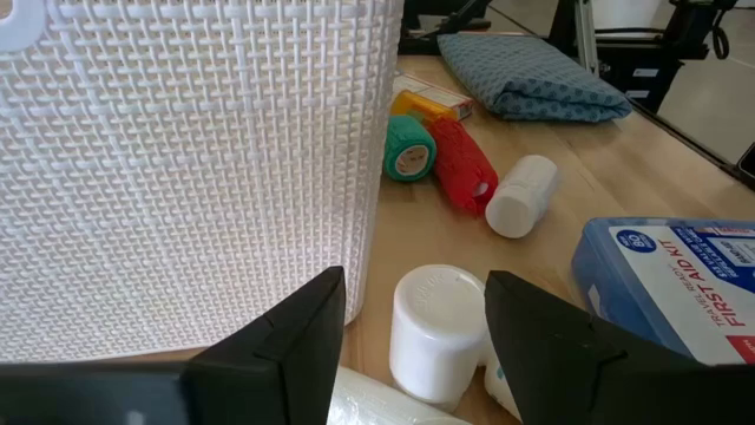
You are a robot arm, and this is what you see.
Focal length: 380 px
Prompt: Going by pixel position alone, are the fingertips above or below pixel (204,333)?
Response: In the photo, the fingertips are above pixel (204,333).

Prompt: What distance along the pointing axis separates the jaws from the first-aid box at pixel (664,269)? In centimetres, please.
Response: 9.1 cm more.

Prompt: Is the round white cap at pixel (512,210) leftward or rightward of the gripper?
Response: From what I can see, right.

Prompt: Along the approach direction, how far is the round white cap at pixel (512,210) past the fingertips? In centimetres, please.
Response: 17.3 cm forward.

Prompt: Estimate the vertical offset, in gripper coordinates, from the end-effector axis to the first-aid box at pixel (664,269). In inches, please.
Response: For the arm to point straight at the first-aid box at pixel (664,269), its up/down shift in the gripper frame is 1.7 in down.

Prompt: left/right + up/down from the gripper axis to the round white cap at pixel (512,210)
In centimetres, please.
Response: It's 8.8 cm to the right and 3.8 cm down.

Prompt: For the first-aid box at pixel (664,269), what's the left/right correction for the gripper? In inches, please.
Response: Something like 5.8 in to the right.

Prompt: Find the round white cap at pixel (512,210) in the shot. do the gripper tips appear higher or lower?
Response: In the shot, the gripper tips appear lower than the round white cap at pixel (512,210).

